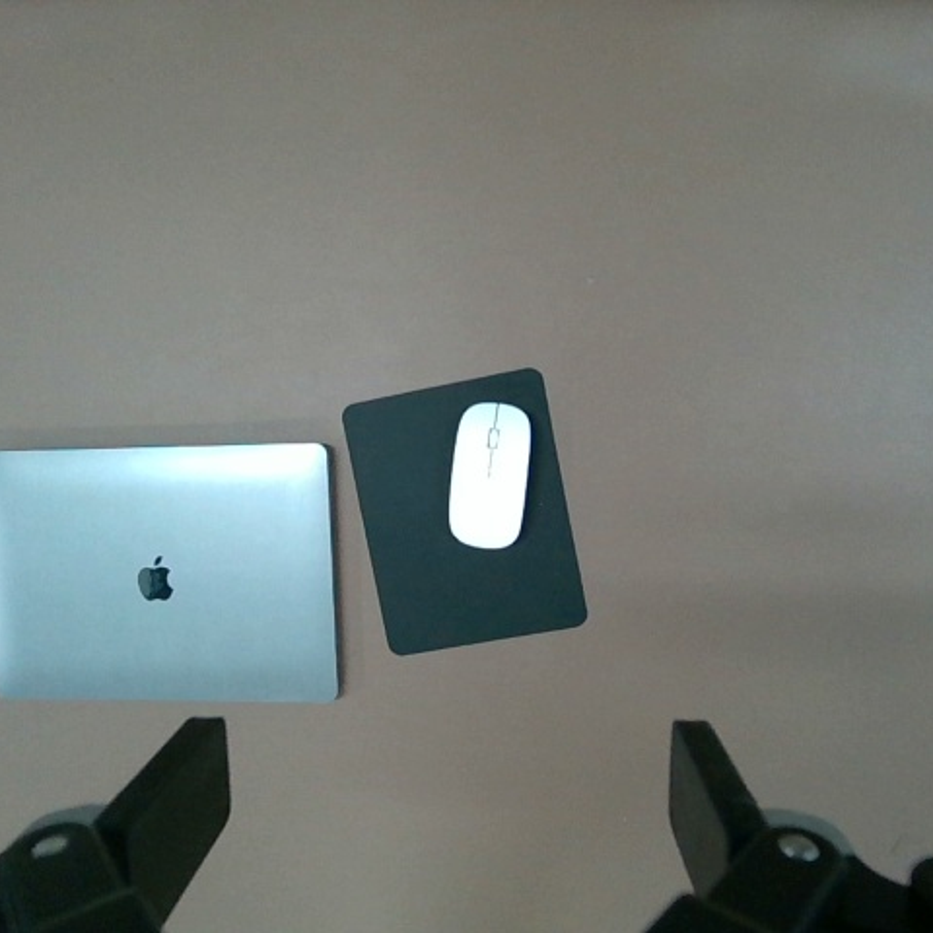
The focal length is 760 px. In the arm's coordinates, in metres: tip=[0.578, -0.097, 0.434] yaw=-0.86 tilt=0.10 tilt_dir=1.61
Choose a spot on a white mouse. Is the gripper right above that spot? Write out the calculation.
White mouse: pixel (496, 432)
Where the gripper would land: (528, 538)
Offset right in the image ≈ -0.022 m
Offset up in the image ≈ 0.085 m
Image right, in the arm's axes = (cos(yaw), sin(yaw)) = (cos(-0.86), sin(-0.86)) = (0.652, -0.758)
Image up, in the arm's axes = (-sin(yaw), cos(yaw)) = (0.758, 0.652)
Move = offset right × image right + offset up × image up = -0.022 × (0.652, -0.758) + 0.085 × (0.758, 0.652) = (0.050, 0.072) m
New position = tip + move = (0.578, -0.097) + (0.050, 0.072) = (0.628, -0.025) m
Distance to move = √(0.050² + 0.072²) = 0.088 m
Lined up (within 0.02 m)? 0.088 ≥ 0.02, so no
